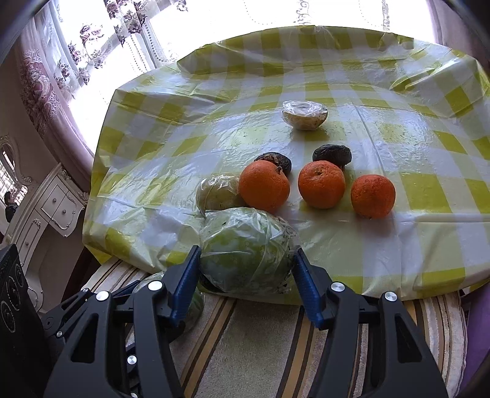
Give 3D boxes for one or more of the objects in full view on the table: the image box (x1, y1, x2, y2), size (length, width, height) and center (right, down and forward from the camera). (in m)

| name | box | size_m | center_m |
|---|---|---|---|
| orange fruit | [351, 175, 396, 218] | [0.037, 0.023, 0.035] | [0.099, 0.002, 0.124] |
| orange fruit | [298, 160, 345, 209] | [0.037, 0.029, 0.033] | [0.064, -0.008, 0.149] |

